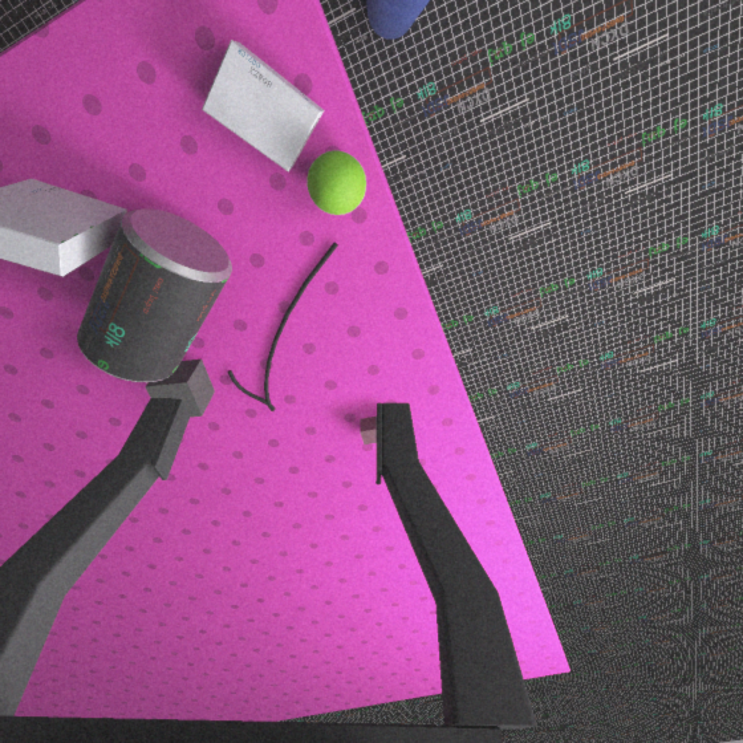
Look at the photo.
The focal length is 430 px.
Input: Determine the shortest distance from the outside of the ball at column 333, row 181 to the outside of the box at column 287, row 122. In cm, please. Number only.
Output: 1.1
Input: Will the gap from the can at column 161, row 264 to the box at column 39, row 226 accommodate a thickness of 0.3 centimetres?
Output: yes
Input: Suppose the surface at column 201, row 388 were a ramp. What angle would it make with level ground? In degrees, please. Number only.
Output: 90
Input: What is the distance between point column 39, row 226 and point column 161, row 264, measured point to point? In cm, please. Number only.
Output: 7.3
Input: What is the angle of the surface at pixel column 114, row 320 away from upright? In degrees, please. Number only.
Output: 74
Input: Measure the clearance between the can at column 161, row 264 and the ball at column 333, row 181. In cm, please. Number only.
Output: 7.6
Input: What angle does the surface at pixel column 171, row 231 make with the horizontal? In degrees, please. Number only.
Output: 90
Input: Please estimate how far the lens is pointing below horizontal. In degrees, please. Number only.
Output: 56
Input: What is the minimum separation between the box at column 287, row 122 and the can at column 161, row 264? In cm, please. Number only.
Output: 7.6
